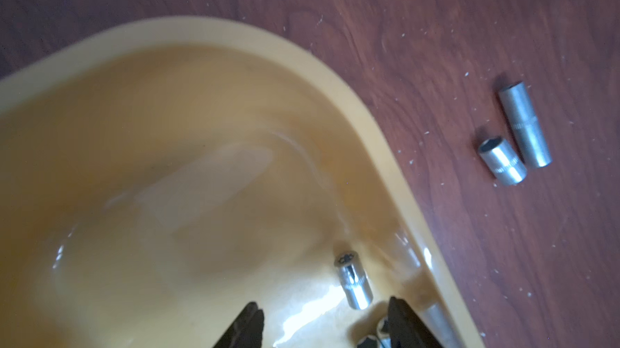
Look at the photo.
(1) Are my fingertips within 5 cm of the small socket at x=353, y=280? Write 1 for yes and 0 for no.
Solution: 1
